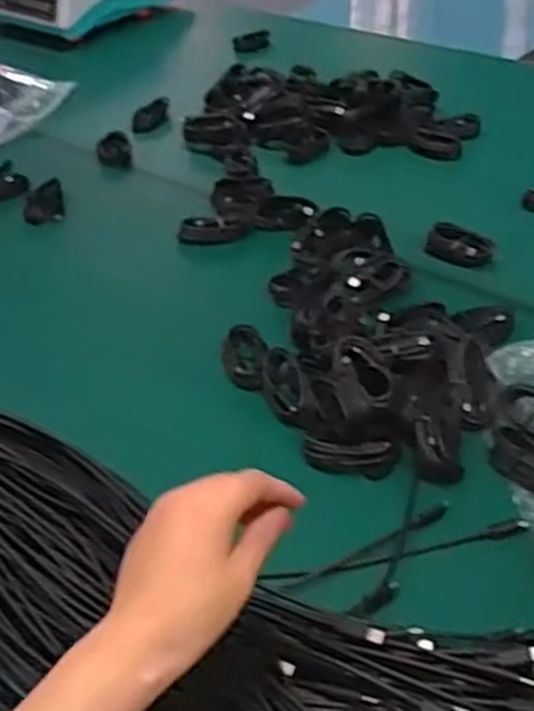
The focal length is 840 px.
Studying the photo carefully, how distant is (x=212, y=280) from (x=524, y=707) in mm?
555

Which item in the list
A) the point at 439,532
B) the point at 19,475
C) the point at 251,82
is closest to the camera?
the point at 439,532

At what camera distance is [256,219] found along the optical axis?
0.926m

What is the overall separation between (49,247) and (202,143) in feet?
0.865

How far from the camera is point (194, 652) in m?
0.391

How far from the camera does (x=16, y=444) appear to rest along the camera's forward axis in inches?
27.05

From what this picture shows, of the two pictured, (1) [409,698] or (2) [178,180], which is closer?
(1) [409,698]

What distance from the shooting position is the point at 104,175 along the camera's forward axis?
105.8 centimetres

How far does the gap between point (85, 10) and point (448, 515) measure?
3.696 feet

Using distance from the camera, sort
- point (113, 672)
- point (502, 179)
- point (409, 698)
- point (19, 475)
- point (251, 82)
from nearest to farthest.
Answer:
point (113, 672)
point (409, 698)
point (19, 475)
point (502, 179)
point (251, 82)

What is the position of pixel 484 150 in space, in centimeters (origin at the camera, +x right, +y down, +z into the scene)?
(27.1, -25.6, 104.7)

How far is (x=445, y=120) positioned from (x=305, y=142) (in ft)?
0.623

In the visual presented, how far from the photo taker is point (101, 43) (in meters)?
1.442

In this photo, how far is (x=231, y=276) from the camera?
90.0 centimetres

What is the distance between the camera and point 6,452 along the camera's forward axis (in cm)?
67.5

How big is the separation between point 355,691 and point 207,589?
129 mm

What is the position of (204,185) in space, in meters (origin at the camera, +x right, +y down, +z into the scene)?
(-0.077, -0.210, 1.046)

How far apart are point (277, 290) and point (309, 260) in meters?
0.076

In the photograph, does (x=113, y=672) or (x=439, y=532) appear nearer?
(x=113, y=672)

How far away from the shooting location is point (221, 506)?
16.61 inches

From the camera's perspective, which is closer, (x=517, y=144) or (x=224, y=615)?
(x=224, y=615)

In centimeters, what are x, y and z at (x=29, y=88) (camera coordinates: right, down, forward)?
(-33.2, -37.4, 119.4)

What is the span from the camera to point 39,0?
4.843 ft
